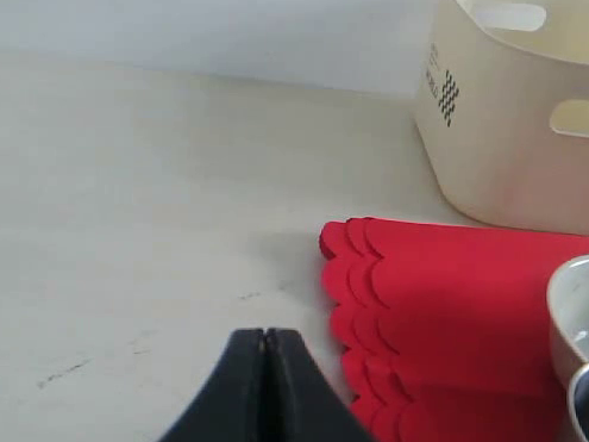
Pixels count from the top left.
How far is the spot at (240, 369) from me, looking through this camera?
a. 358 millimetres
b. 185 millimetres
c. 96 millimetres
c
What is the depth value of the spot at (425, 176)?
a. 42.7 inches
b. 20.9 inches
b
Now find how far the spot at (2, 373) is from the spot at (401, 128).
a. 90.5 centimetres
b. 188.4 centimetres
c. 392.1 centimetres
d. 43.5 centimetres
d
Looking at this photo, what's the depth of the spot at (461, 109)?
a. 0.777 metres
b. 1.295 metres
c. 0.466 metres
c
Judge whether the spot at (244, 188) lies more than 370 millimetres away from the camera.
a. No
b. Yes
b
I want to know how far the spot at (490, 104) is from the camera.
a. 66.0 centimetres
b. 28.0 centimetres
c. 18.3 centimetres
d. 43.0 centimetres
d
